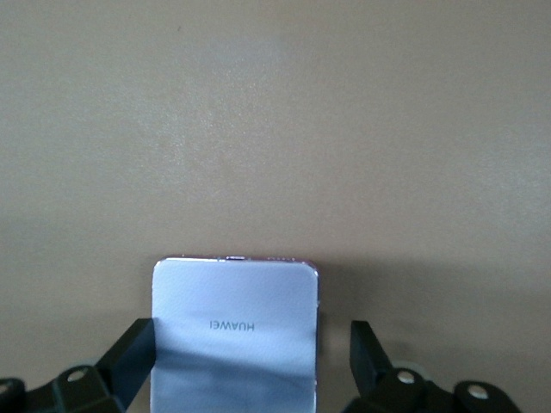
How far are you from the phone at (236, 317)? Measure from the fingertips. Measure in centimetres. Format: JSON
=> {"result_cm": 2.4}
